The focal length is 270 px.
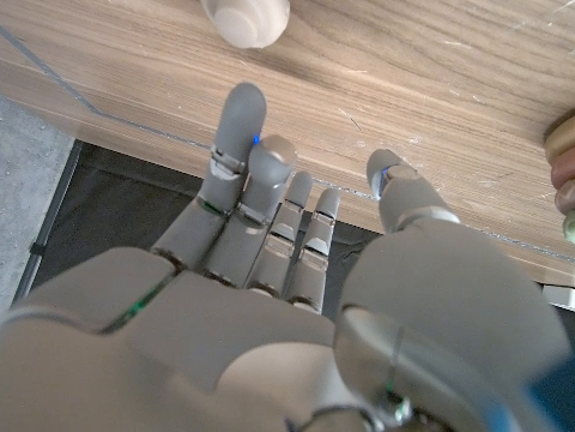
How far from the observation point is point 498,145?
22.8 cm

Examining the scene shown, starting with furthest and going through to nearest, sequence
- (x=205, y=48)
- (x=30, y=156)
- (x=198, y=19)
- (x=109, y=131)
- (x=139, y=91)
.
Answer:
(x=30, y=156) > (x=109, y=131) > (x=139, y=91) > (x=205, y=48) > (x=198, y=19)

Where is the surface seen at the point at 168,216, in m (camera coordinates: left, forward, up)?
(0.299, 0.666, -0.002)

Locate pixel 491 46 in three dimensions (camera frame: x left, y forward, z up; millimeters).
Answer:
(-111, 150, 85)

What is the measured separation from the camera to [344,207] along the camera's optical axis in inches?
21.59

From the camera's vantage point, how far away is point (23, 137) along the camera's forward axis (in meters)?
0.560

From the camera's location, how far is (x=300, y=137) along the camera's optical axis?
31.6 cm

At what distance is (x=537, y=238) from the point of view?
1.350ft

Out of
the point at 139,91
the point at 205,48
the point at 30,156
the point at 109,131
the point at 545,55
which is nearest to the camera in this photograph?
the point at 545,55

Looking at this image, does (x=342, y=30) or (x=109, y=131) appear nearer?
(x=342, y=30)

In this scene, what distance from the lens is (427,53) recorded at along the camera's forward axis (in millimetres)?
165

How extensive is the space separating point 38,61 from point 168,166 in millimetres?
329

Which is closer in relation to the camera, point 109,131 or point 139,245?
point 109,131

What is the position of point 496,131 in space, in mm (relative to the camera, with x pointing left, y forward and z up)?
(-162, 212, 60)

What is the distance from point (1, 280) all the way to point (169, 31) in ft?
2.366

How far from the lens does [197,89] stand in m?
0.279

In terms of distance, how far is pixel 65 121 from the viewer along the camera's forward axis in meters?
0.534

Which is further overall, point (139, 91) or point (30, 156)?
point (30, 156)

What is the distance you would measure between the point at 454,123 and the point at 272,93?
154mm

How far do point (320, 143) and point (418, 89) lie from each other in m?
0.134

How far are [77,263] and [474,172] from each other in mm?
815

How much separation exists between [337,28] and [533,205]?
0.307 m

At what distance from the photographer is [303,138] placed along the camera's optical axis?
0.316 m
